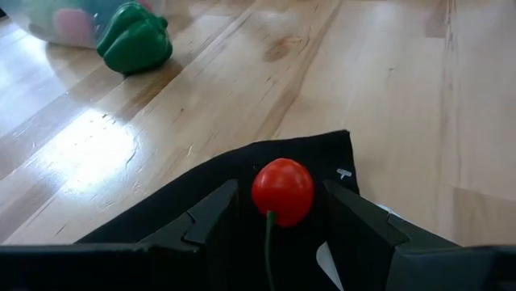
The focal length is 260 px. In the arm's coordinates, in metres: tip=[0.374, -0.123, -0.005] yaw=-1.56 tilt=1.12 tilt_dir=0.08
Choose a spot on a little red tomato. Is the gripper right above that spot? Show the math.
Little red tomato: at (283, 191)
Spot straight below the gripper: (283, 193)
Gap right in the picture ~ 0.000 m
Gap up in the picture ~ -0.009 m
Picture right, in the arm's axes = (cos(yaw), sin(yaw)) = (cos(-1.56), sin(-1.56)) = (0.011, -1.000)
Picture up, in the arm's axes = (-sin(yaw), cos(yaw)) = (1.000, 0.011)
Move = gap right * picture right + gap up * picture up = 0.000 * (0.011, -1.000) + (-0.009) * (1.000, 0.011) = (-0.009, 0.000) m
Target = tip + move = (0.374, -0.123) + (-0.009, 0.000) = (0.365, -0.123) m
Distance to move = sqrt((-0.009)**2 + 0.000**2) = 0.009 m
Lined up (within 0.02 m)? 0.009 < 0.02, so yes
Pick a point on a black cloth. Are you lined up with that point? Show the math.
Black cloth: at (201, 182)
Spot straight below the gripper: (283, 193)
Gap right in the picture ~ -0.037 m
Gap up in the picture ~ 0.009 m
Picture right, in the arm's axes = (cos(yaw), sin(yaw)) = (cos(-1.56), sin(-1.56)) = (0.011, -1.000)
Picture up, in the arm's axes = (-sin(yaw), cos(yaw)) = (1.000, 0.011)
Move = gap right * picture right + gap up * picture up = -0.037 * (0.011, -1.000) + 0.009 * (1.000, 0.011) = (0.009, 0.037) m
Target = tip + move = (0.374, -0.123) + (0.009, 0.037) = (0.383, -0.086) m
Distance to move = sqrt(0.009**2 + 0.037**2) = 0.038 m
Lined up (within 0.02 m)? 0.038 >= 0.02, so no
